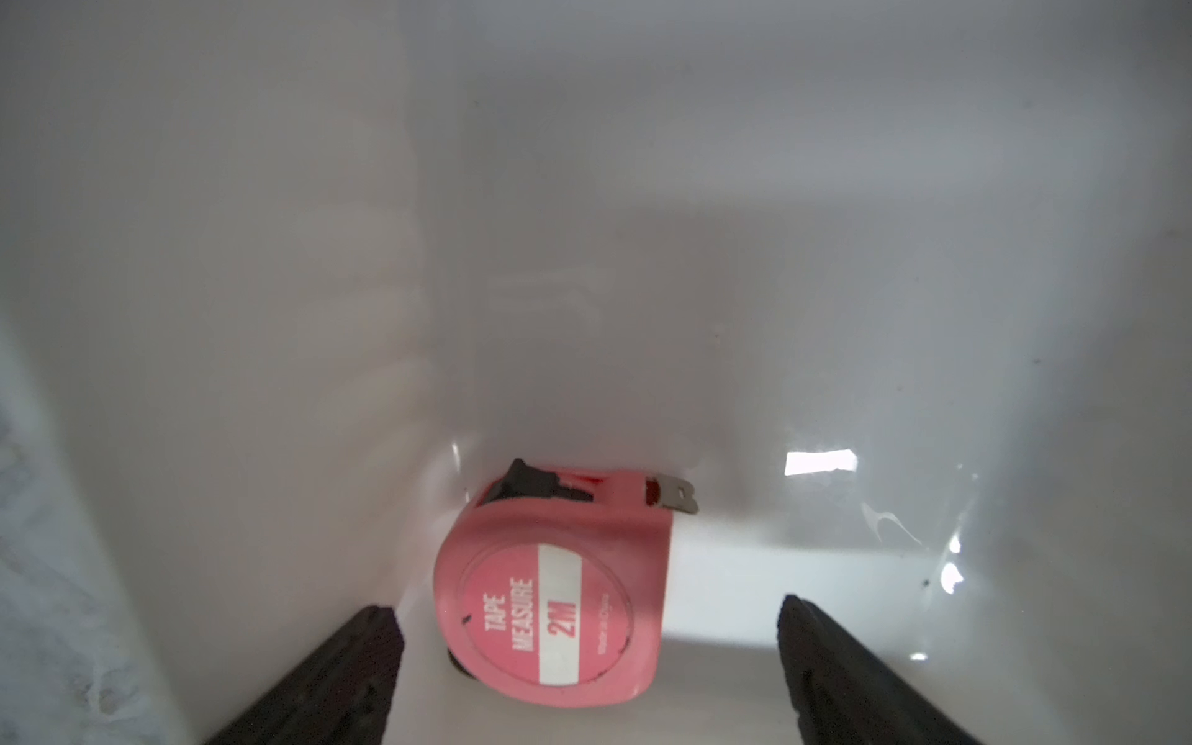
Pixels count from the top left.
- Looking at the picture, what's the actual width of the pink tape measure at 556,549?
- about 5.3 centimetres
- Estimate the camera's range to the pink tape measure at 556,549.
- about 9.5 centimetres
